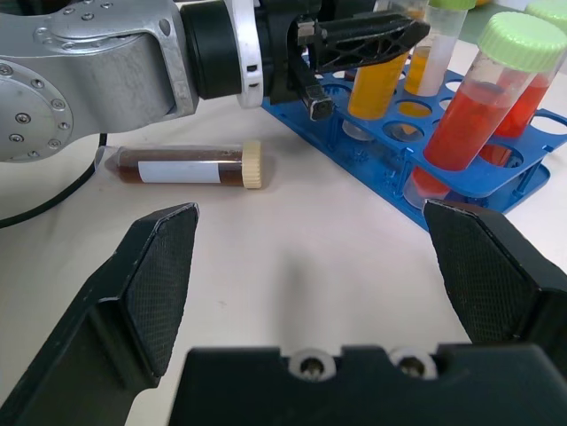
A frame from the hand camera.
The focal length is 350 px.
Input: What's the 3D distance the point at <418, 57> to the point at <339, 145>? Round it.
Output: 3 inches
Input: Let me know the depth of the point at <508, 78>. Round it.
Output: 6 inches
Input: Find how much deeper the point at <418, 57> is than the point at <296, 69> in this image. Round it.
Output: 3 inches
